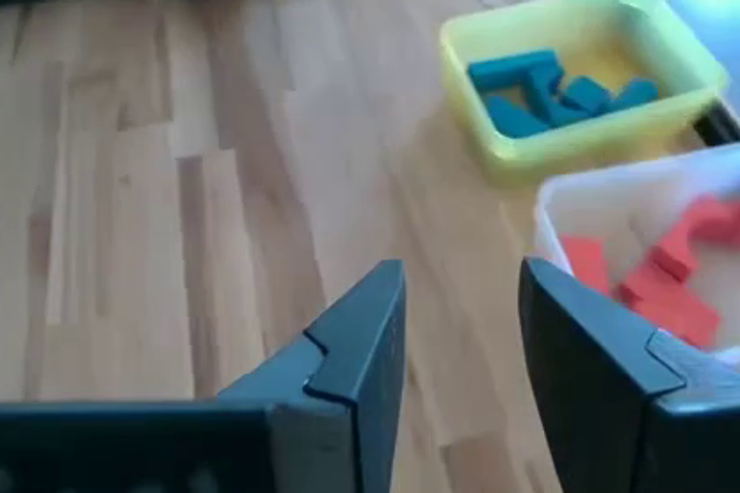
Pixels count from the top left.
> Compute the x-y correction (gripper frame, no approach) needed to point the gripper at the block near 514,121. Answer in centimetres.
It's 6.5 cm to the right and 5.4 cm down in the gripper's frame.
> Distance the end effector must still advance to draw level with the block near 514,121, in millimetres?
326 mm.
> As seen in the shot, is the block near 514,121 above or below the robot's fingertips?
In the shot, the block near 514,121 is above the robot's fingertips.
